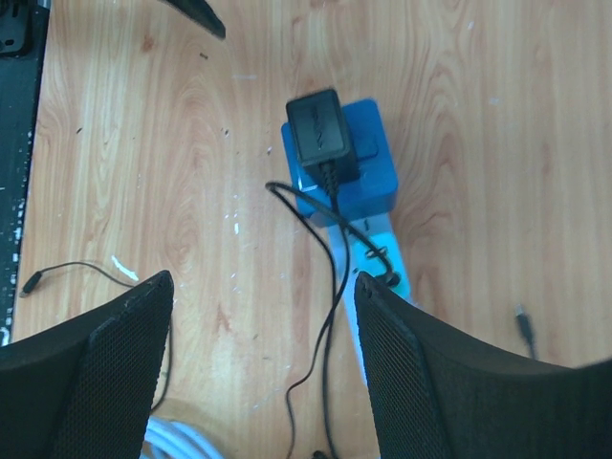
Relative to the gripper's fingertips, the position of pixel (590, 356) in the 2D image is lower.
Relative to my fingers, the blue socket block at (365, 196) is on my right.
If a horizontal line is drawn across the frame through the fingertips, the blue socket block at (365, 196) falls above it.
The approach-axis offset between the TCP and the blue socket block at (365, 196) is 3 inches.
